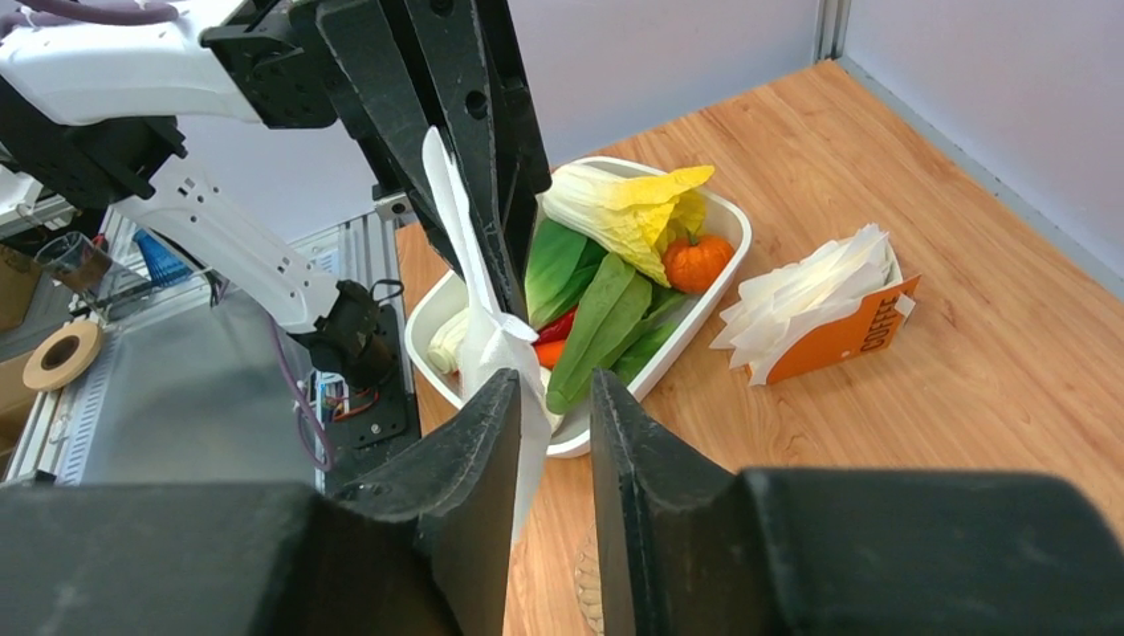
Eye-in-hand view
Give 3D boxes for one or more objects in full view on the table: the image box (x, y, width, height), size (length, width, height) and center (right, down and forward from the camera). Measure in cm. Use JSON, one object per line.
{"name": "orange tissue box", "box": [712, 224, 208, 162], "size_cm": [16.1, 5.5, 13.9], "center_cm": [22.9, 0.4, 53.6]}

